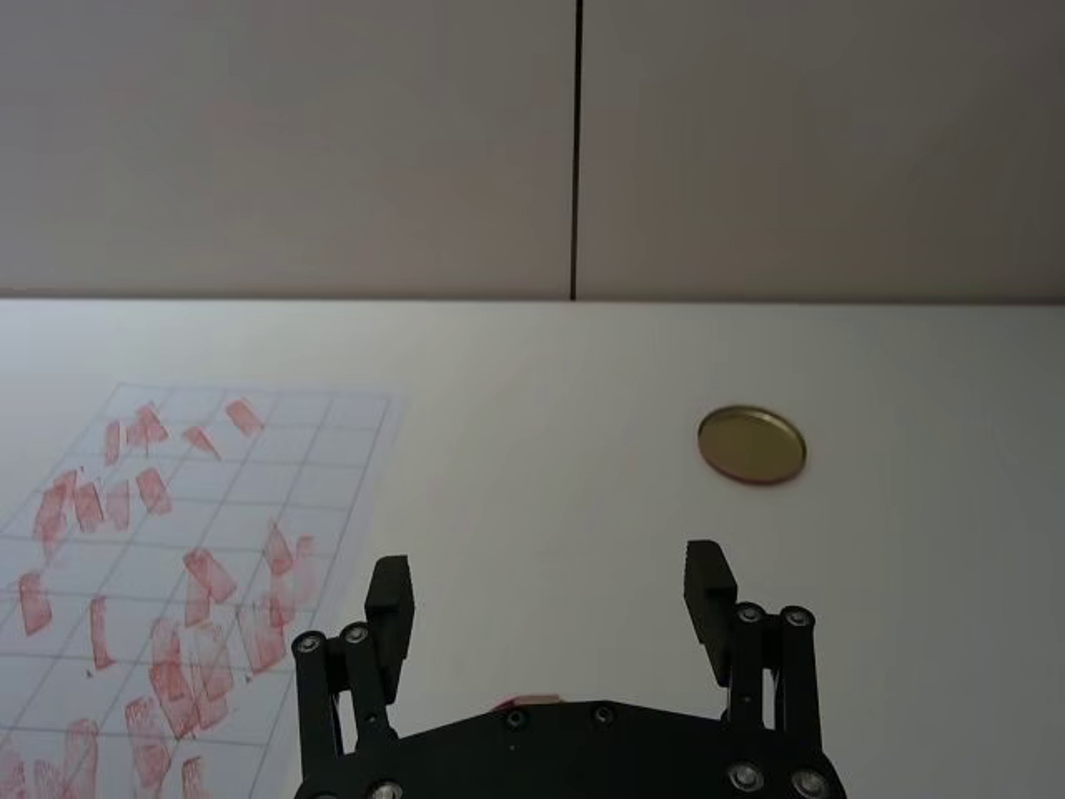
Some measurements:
Jaw opening for the gold disc at (752, 445)? Answer in meters. Just the number.
Answer:
0.066
